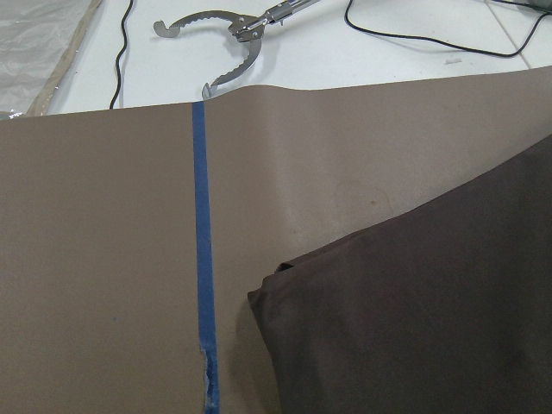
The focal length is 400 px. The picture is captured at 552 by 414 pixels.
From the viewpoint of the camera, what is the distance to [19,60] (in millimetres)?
507

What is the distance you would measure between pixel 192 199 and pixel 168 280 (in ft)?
0.203

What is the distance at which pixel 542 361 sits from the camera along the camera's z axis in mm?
216

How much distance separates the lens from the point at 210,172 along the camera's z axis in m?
0.301

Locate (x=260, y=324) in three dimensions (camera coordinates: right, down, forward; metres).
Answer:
(-0.010, 0.068, 0.237)

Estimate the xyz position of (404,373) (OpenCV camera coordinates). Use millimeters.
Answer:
(70, 90, 219)

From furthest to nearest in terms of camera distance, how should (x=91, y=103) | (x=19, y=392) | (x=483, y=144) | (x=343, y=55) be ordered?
(x=343, y=55)
(x=91, y=103)
(x=483, y=144)
(x=19, y=392)

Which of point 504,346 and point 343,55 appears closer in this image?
point 504,346

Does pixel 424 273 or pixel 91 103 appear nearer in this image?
pixel 424 273

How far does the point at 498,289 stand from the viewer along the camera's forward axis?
240 millimetres

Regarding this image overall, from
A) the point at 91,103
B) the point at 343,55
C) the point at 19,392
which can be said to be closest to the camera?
the point at 19,392

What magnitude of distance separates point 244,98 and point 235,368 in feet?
0.699

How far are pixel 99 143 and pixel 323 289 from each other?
0.209m

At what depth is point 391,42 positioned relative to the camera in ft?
1.764

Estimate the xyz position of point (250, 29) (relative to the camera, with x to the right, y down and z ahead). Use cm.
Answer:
(-3.3, -23.2, 51.7)

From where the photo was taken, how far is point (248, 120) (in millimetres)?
327

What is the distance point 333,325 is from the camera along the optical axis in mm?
231

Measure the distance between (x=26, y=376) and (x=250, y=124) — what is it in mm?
226

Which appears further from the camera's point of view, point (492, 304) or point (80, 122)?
point (80, 122)

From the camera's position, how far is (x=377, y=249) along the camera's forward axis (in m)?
0.258

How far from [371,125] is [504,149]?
10.4 centimetres

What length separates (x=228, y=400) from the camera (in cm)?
22.2

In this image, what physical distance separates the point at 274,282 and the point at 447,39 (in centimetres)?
46.4
